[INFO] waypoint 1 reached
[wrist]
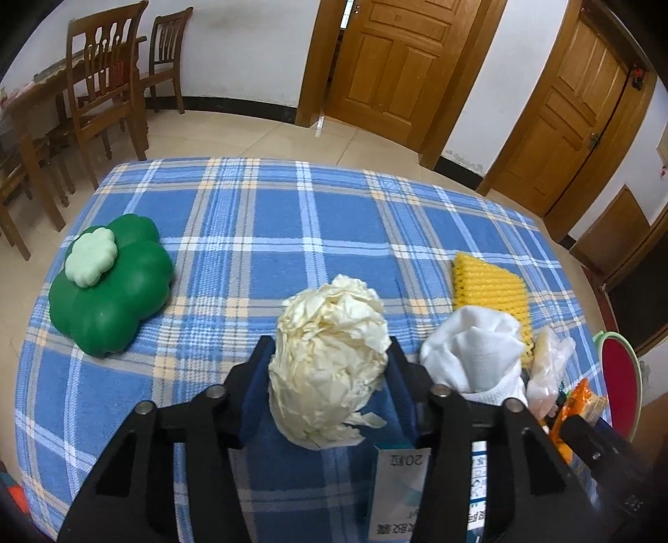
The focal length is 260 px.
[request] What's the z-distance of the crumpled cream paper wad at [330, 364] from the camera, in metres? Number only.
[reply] 0.092
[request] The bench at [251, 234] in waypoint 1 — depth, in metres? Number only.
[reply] 0.169
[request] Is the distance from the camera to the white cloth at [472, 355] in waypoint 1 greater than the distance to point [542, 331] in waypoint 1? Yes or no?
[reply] no
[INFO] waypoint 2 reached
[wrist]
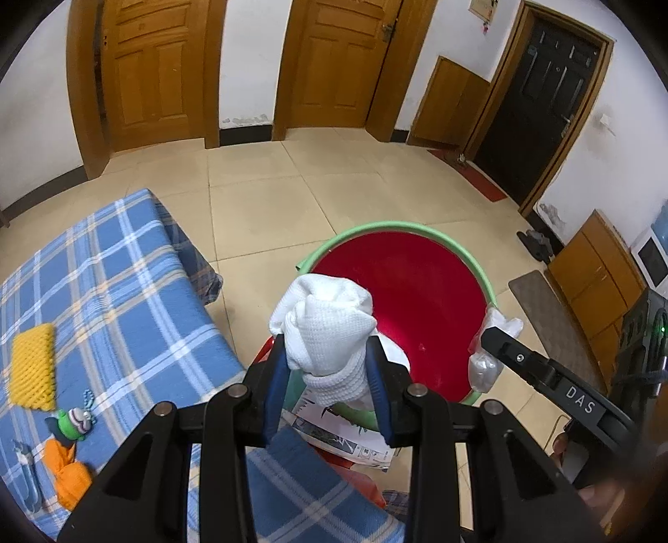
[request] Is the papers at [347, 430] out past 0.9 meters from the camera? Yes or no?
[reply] no
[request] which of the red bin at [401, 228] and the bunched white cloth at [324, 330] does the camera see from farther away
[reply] red bin
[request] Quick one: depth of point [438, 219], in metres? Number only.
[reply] 1.331
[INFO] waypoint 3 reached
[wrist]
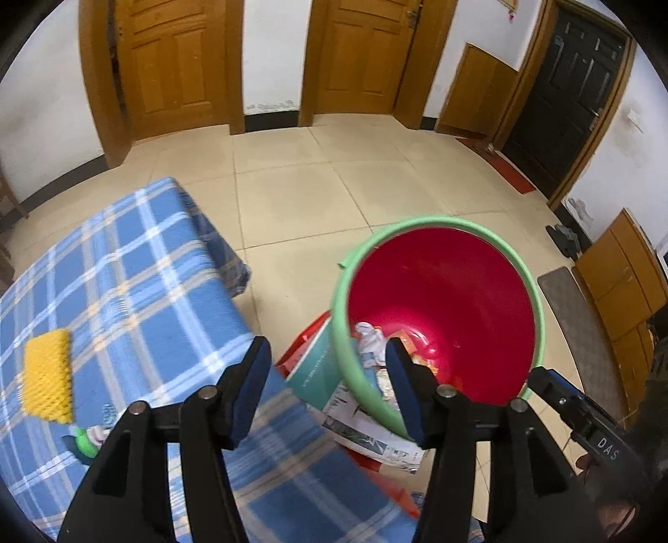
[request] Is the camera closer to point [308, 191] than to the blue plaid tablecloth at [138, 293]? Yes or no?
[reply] no
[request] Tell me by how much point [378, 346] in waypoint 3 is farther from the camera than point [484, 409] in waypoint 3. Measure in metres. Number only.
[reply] 0.302
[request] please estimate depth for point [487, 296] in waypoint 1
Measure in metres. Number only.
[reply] 0.158
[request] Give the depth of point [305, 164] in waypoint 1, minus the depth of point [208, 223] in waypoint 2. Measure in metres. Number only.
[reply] -0.755
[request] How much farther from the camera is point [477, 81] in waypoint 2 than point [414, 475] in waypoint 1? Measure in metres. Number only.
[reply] 1.412
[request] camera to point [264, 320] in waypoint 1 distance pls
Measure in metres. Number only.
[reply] 0.136
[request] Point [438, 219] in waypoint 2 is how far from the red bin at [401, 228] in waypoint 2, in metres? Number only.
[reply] 1.167
